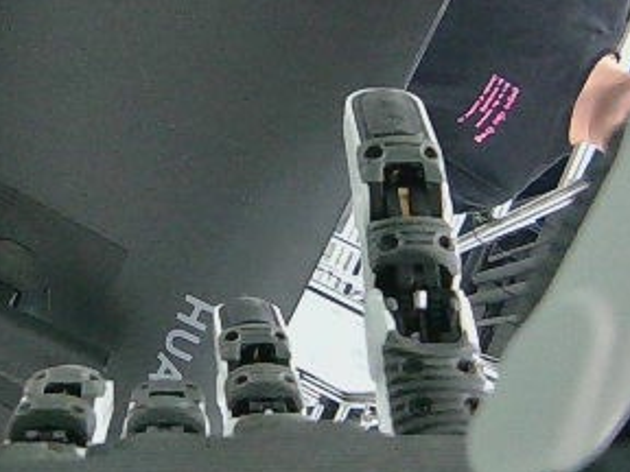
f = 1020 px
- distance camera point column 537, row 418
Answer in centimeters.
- Approximately 7.8 centimeters.
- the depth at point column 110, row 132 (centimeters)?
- Around 57.2 centimeters.
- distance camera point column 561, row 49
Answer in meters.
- That's 1.547 meters.
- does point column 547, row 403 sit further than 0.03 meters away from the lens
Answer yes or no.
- Yes.
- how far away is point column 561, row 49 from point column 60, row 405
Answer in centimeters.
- Close to 145.5 centimeters.
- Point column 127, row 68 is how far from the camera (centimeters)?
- About 56.8 centimeters from the camera.
